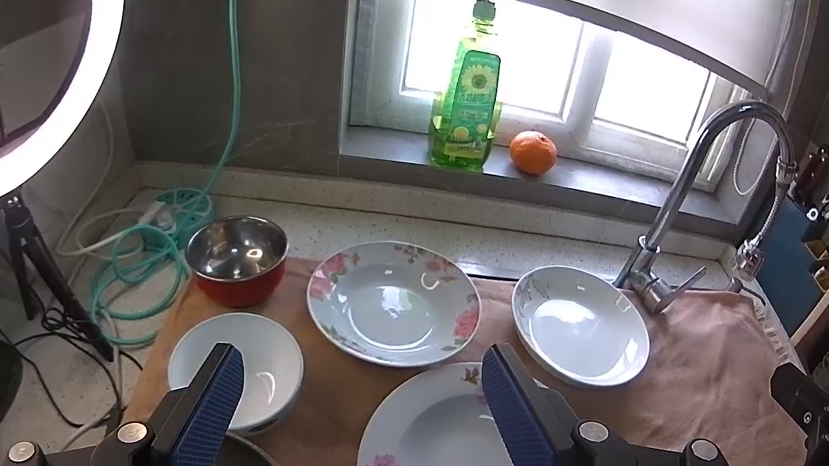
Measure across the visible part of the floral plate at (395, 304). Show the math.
Physical size ≈ 17.8 cm
Opposite edges: (308, 283), (477, 323)
Apparent size = √((477 − 308)² + (323 − 283)²) = 174 px
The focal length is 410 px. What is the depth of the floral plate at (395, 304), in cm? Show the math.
Depth = focal length × physical size ÷ apparent size = 410 × 17.8 ÷ 174 = 41.9 cm
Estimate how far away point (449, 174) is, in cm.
60.0
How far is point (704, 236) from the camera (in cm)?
59.7
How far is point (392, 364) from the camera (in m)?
0.347
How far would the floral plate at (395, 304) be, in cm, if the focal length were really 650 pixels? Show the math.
Depth = focal length × physical size ÷ apparent size = 650 × 17.8 ÷ 174 = 66.5 cm
